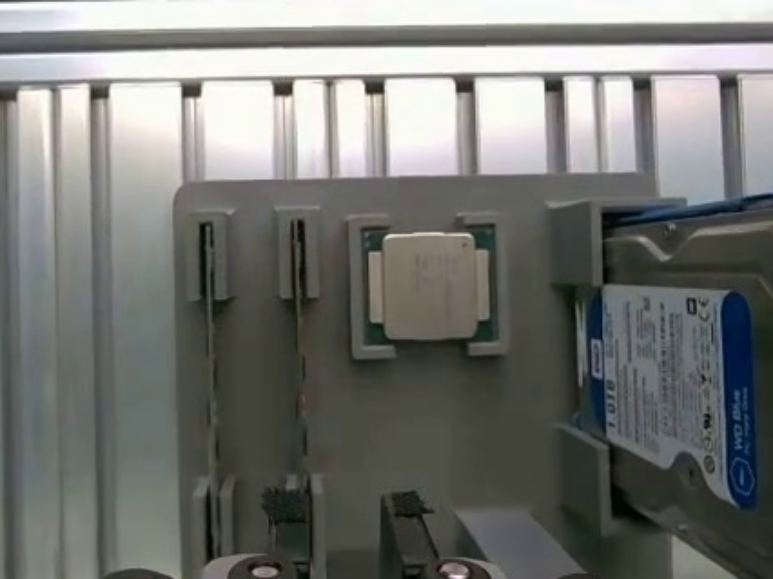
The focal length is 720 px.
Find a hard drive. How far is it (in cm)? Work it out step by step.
Location: (737, 378)
Endpoints: (736, 206), (736, 574)
Size in the image = 574 − 206 = 368 px
Actual size ≈ 10.1 cm
Depth = focal length × actual size / size in the image = 720 × 10.1 / 368 = 19.8 cm
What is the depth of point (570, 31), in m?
0.321
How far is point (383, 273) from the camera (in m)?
0.289
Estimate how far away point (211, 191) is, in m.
0.303
